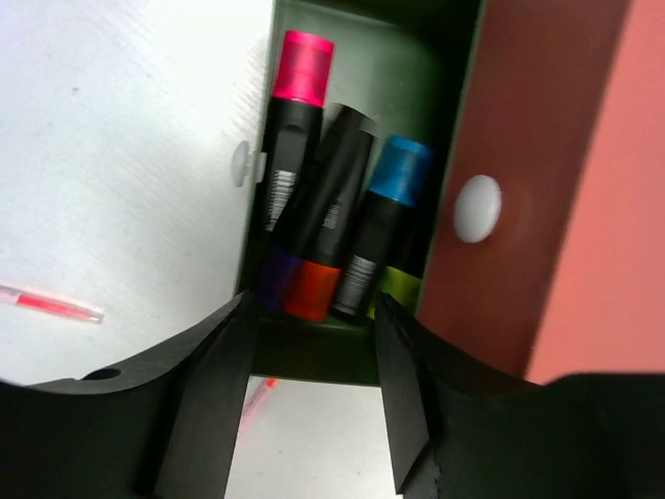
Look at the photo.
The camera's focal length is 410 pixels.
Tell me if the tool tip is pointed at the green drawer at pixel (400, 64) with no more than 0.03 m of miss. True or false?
false
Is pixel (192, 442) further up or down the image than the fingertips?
down
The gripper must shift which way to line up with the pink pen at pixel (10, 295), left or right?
left
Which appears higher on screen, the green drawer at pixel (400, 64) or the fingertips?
the green drawer at pixel (400, 64)
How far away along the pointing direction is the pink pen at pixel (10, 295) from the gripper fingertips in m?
0.071 m
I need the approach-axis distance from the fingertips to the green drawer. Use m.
0.137 m
